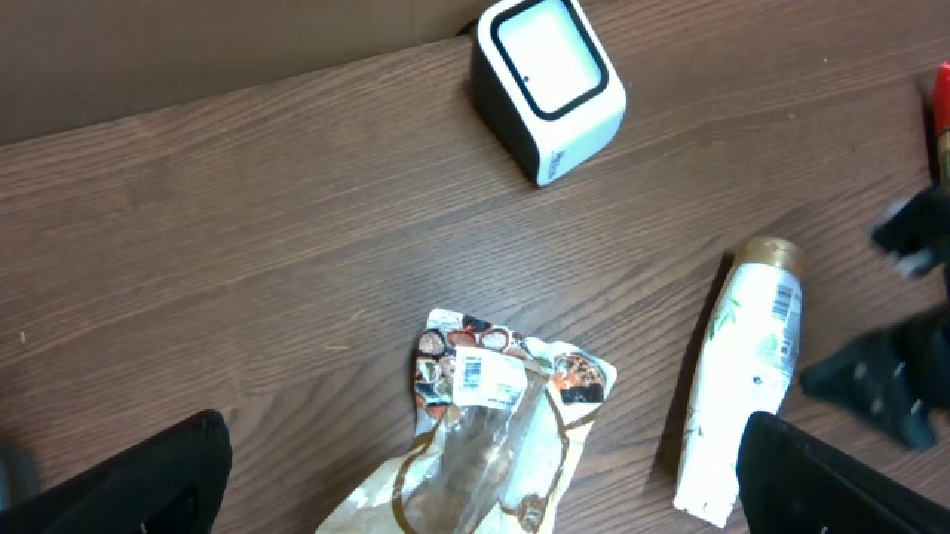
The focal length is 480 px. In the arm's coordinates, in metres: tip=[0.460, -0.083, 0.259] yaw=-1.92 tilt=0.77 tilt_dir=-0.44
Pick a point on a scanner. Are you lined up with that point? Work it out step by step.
Scanner: at (548, 85)
Spot straight below the gripper: (439, 427)
Offset right in the picture ~ 0.069 m
Offset up in the picture ~ 0.238 m
Picture right, in the arm's axes = (cos(yaw), sin(yaw)) = (cos(-1.92), sin(-1.92)) = (-0.342, -0.940)
Picture up, in the arm's axes = (-sin(yaw), cos(yaw)) = (0.940, -0.342)
Move = offset right * picture right + offset up * picture up = 0.069 * (-0.342, -0.940) + 0.238 * (0.940, -0.342) = (0.200, -0.146) m
New position = tip + move = (0.460, -0.083) + (0.200, -0.146) = (0.660, -0.229) m
Length of the move = sqrt(0.200**2 + (-0.146)**2) = 0.248 m
Lined up (within 0.02 m)? 0.248 >= 0.02, so no
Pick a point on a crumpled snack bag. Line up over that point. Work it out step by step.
Crumpled snack bag: at (498, 423)
Spot straight below the gripper: (439, 427)
Offset right in the picture ~ 0.038 m
Offset up in the picture ~ 0.003 m
Picture right, in the arm's axes = (cos(yaw), sin(yaw)) = (cos(-1.92), sin(-1.92)) = (-0.342, -0.940)
Picture up, in the arm's axes = (-sin(yaw), cos(yaw)) = (0.940, -0.342)
Move = offset right * picture right + offset up * picture up = 0.038 * (-0.342, -0.940) + 0.003 * (0.940, -0.342) = (-0.010, -0.037) m
New position = tip + move = (0.460, -0.083) + (-0.010, -0.037) = (0.450, -0.120) m
Length of the move = sqrt((-0.010)**2 + (-0.037)**2) = 0.038 m
Lined up before the move (within 0.02 m)? 0.038 >= 0.02, so no
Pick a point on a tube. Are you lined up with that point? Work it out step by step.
Tube: at (738, 389)
Spot straight below the gripper: (439, 427)
Offset right in the picture ~ 0.202 m
Offset up in the picture ~ 0.027 m
Picture right, in the arm's axes = (cos(yaw), sin(yaw)) = (cos(-1.92), sin(-1.92)) = (-0.342, -0.940)
Picture up, in the arm's axes = (-sin(yaw), cos(yaw)) = (0.940, -0.342)
Move = offset right * picture right + offset up * picture up = 0.202 * (-0.342, -0.940) + 0.027 * (0.940, -0.342) = (-0.044, -0.199) m
New position = tip + move = (0.460, -0.083) + (-0.044, -0.199) = (0.416, -0.282) m
Length of the move = sqrt((-0.044)**2 + (-0.199)**2) = 0.204 m
Lined up (within 0.02 m)? 0.204 >= 0.02, so no
